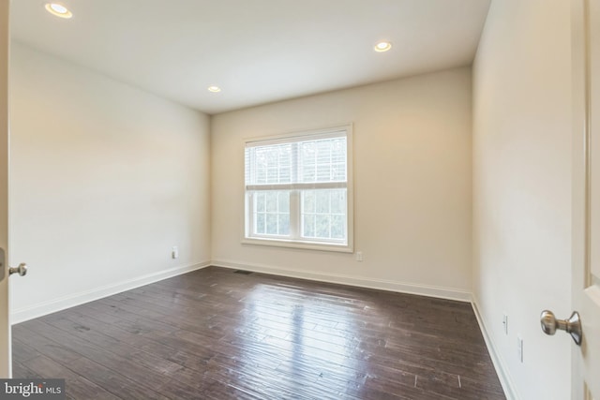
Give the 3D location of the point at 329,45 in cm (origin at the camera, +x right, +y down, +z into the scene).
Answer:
(29, -154, 271)

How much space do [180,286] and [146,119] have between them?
7.79 feet

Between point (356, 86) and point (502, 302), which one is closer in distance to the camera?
point (502, 302)

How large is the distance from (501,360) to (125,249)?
406cm

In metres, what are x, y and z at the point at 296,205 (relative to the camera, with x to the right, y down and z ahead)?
(-0.05, 0.09, 4.20)

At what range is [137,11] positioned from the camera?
7.28ft

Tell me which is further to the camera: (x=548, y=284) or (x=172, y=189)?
(x=172, y=189)

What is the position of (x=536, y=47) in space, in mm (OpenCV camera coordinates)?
(1081, -698, 1244)

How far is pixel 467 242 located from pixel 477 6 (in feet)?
7.60

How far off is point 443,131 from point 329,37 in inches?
68.4

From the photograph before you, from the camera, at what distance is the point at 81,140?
10.2 feet

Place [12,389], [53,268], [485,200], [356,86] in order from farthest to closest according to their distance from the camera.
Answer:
1. [356,86]
2. [53,268]
3. [485,200]
4. [12,389]

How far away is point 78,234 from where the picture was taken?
10.1 ft

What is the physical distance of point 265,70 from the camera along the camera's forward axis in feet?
10.7

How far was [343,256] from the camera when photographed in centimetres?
379

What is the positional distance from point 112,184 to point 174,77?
155 centimetres

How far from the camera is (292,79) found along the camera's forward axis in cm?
347

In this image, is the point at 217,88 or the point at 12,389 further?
the point at 217,88

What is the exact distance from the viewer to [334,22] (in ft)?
7.72

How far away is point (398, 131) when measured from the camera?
346 cm

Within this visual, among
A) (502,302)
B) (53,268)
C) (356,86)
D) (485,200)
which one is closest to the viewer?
(502,302)

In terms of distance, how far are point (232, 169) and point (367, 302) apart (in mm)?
3026

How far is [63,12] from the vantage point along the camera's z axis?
2.22 metres
